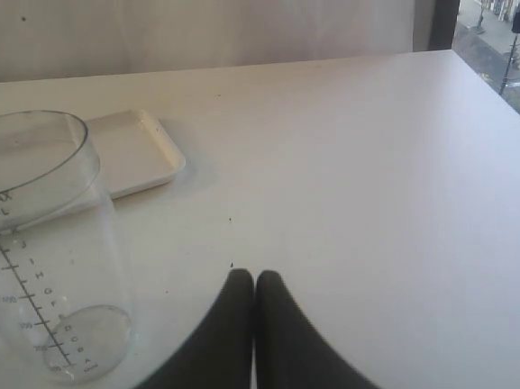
Q1. Fingertips to the measuring cup at (38, 244): how far? In centimeters, please.
A1. 13.0

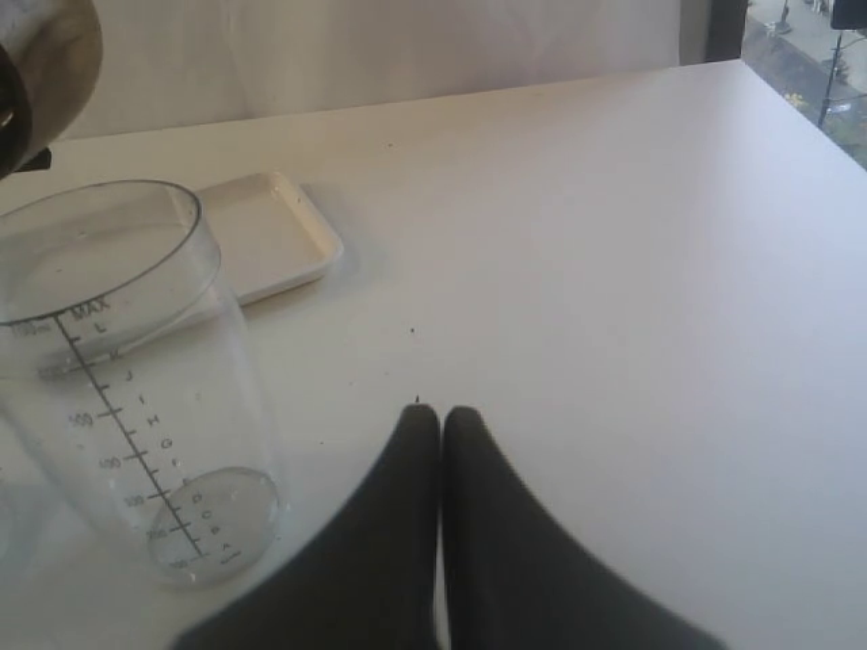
Q2. Fingertips to the measuring cup at (123, 386): how far? In centimeters, please.
A2. 13.1

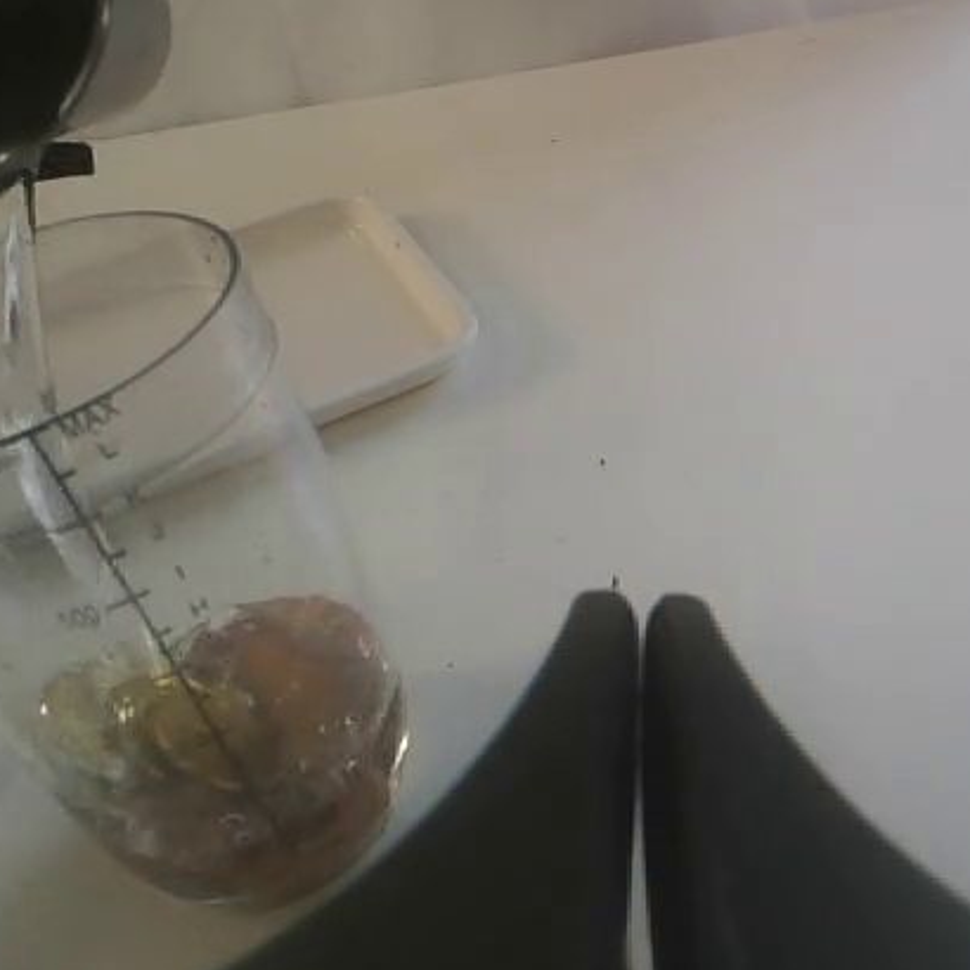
Q3. Fingertips to the measuring cup at (110, 571): how far? In centimeters, please.
A3. 13.0

